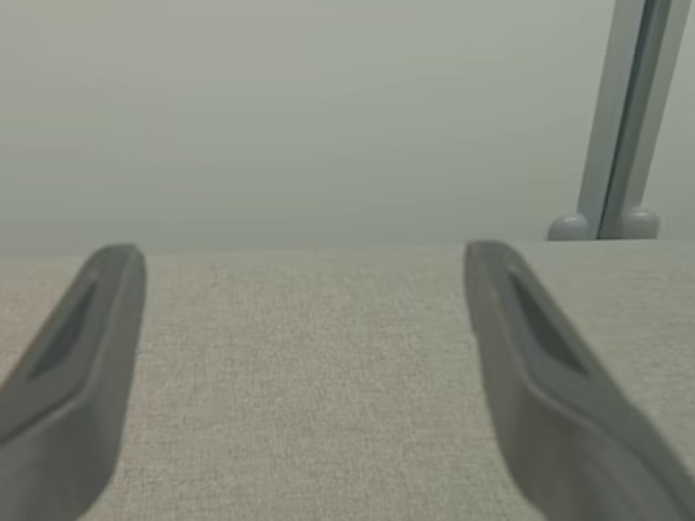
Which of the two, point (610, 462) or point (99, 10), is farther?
point (99, 10)

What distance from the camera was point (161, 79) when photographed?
687mm

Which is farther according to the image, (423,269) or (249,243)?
(249,243)

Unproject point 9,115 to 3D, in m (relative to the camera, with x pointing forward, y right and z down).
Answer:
(0.682, -0.294, -0.126)

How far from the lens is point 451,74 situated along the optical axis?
72.1 cm

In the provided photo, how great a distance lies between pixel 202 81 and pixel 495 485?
0.488m

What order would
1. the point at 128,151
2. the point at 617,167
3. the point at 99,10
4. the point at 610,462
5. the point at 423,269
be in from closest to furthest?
1. the point at 610,462
2. the point at 423,269
3. the point at 99,10
4. the point at 128,151
5. the point at 617,167

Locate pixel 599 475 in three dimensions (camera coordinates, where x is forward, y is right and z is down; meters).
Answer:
(0.074, 0.022, 0.019)

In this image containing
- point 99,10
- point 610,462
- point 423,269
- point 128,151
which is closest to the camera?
point 610,462

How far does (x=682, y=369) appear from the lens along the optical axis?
1.232ft

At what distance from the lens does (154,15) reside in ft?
2.162

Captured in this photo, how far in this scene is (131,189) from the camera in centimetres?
73.3

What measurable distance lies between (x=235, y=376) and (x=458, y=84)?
44.5cm

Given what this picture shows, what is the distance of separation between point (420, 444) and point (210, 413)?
0.089 meters

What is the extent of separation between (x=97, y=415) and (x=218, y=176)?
2.202 feet

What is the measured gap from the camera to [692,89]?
2.521 feet

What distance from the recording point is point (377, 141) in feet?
2.442

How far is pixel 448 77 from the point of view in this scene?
0.722 metres

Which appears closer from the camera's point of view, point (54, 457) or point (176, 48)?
point (54, 457)

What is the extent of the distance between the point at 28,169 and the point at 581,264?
0.489m

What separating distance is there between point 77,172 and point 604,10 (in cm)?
49.4

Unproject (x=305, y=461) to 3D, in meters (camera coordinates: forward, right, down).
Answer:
(0.319, -0.016, 0.078)

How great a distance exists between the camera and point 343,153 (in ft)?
2.442
